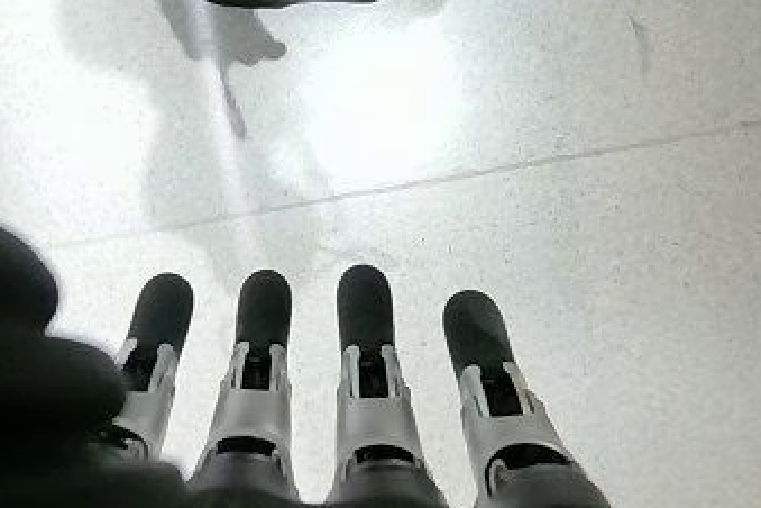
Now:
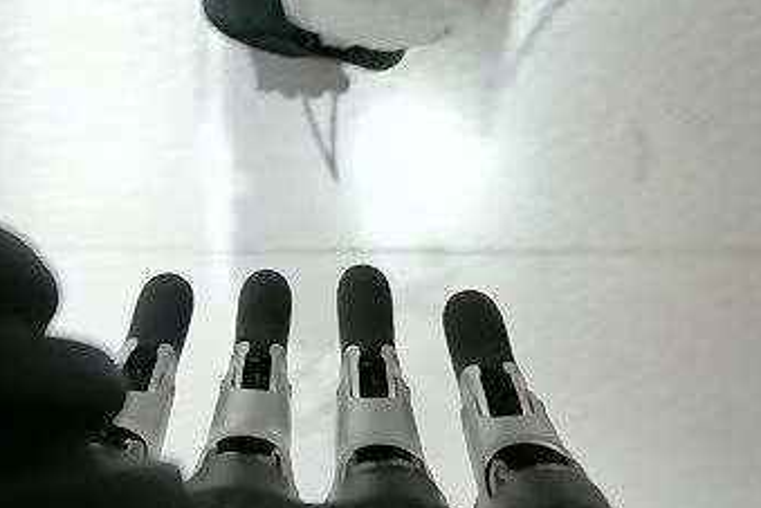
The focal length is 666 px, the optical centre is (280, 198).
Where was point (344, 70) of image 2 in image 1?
[337, 9]
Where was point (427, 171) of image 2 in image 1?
[435, 101]
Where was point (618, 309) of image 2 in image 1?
[638, 203]
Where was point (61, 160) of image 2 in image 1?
[60, 153]
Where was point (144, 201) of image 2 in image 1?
[154, 179]
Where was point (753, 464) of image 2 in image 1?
out of view
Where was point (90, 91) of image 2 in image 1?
[77, 76]
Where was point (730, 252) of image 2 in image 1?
[737, 130]
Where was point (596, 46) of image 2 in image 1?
out of view
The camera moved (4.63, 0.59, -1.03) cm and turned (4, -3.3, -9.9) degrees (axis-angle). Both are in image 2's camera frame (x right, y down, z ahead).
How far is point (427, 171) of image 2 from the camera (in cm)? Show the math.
Match in image 1: (435, 101)
Lens distortion: small
Corrected for the turn = (435, 101) rotated by (-4, 3.3, 9.9) degrees = (485, 178)
Shift in x = 485 - 427 = 58 px
Pixels from centre = 485 - 280 = 205 px
Depth = (focal length × move right - pixels from centre × move ahead) / shift = (666 × 4.63 - 205 × (-1.03)) / 58 = (3083.58 - (-211.15)) / 58 = 3294.73 / 58 = 56.8 cm
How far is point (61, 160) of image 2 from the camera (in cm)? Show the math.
Match in image 1: (60, 153)
Lens distortion: small
Corrected for the turn = (60, 153) rotated by (-4, 3.3, 9.9) degrees = (109, 167)
Shift in x = 109 - 61 = 48 px
Pixels from centre = 109 - 280 = -171 px
Depth = (focal length × move right - pixels from centre × move ahead) / shift = (666 × 4.63 - (-171) × (-1.03)) / 48 = (3083.58 - 176.13) / 48 = 2907.45 / 48 = 60.6 cm
